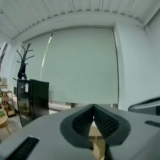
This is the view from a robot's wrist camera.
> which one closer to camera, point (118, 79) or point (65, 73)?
Point (118, 79)
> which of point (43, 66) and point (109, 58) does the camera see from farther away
Point (43, 66)
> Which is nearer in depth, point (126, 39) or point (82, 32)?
Point (126, 39)
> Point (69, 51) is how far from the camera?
~4.1 feet
